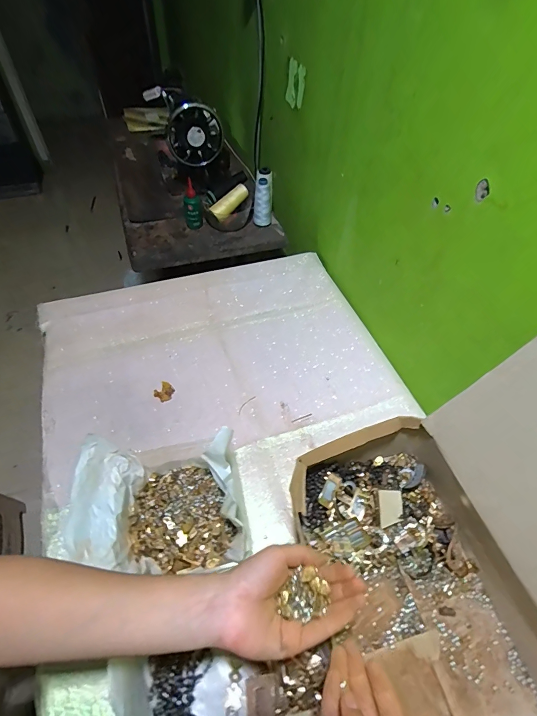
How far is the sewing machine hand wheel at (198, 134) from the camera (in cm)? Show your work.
Edges: (195, 101), (195, 168)
Real size ~ 16.5 cm
Apparent size = 168 - 101 = 67 px
Focal length ~ 370 px
Distance = focal length * real size / apparent size = 370 * 16.5 / 67 = 91.1 cm
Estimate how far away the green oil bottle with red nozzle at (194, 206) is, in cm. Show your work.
Edges: (189, 177), (193, 230)
Real size ~ 13.3 cm
Apparent size = sqrt((193 - 189)**2 + (230 - 177)**2) = 53 px
Distance = focal length * real size / apparent size = 370 * 13.3 / 53 = 92.8 cm
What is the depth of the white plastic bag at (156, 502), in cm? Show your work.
Edges: (60, 535), (250, 535)
Real size ~ 24.5 cm
Apparent size = 250 - 60 = 190 px
Distance = focal length * real size / apparent size = 370 * 24.5 / 190 = 47.7 cm
